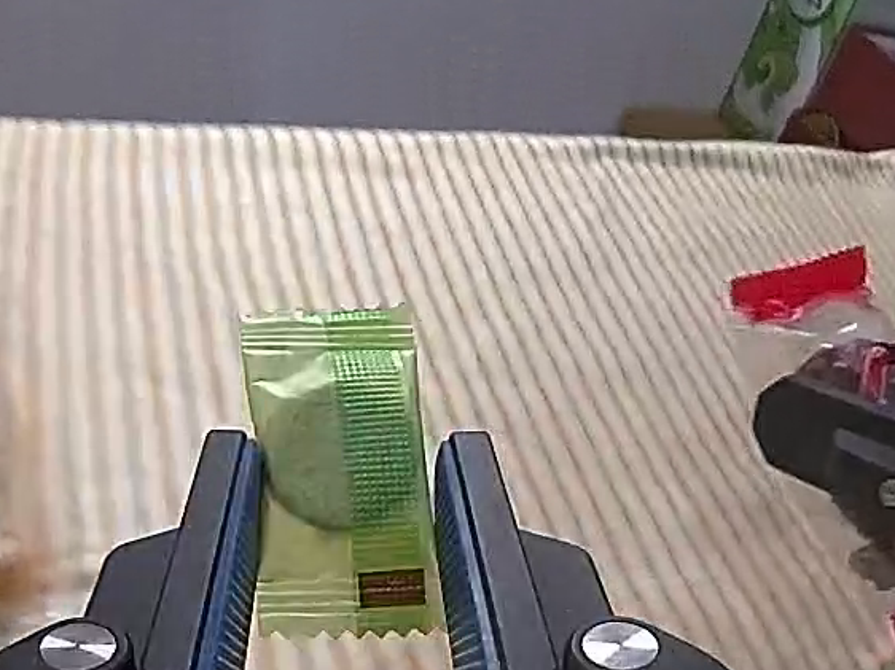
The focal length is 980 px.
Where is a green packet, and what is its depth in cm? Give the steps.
Position in the image: (335, 382)
Opposite edges: (328, 313), (347, 632)
Apparent size = √((347 − 328)² + (632 − 313)²) = 320 px
Actual size ≈ 4.1 cm
Depth = focal length × actual size ÷ apparent size = 980 × 4.1 ÷ 320 = 12.6 cm
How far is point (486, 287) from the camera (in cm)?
36.2
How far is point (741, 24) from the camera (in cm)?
103.4
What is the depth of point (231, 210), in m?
0.362
